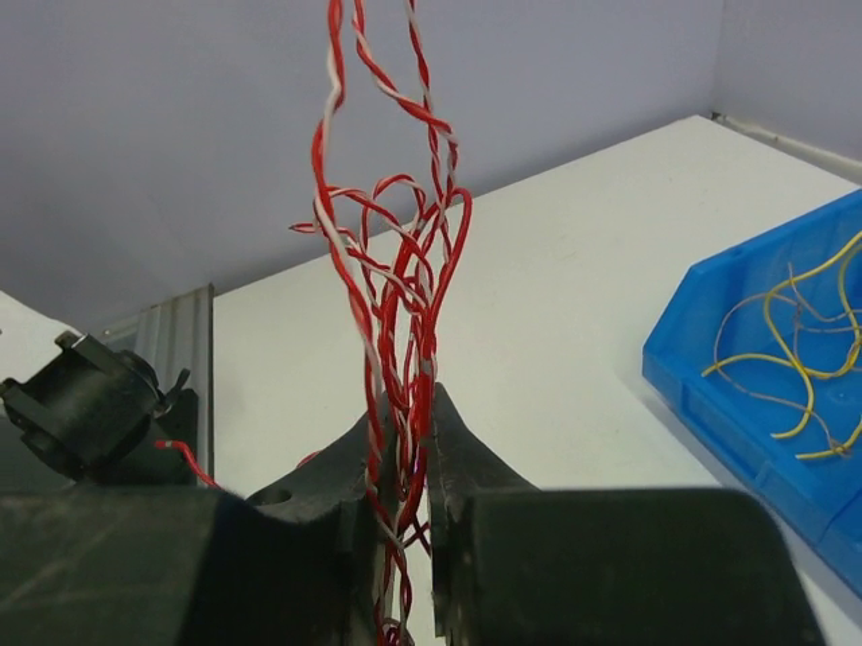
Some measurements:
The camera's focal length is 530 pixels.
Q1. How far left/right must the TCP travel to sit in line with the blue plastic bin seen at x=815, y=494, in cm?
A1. 21.0 centimeters right.

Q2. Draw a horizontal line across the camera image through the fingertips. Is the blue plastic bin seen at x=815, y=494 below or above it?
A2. Below.

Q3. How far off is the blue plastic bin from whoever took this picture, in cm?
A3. 28.1 centimeters.

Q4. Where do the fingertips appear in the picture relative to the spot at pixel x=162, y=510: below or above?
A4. Above.

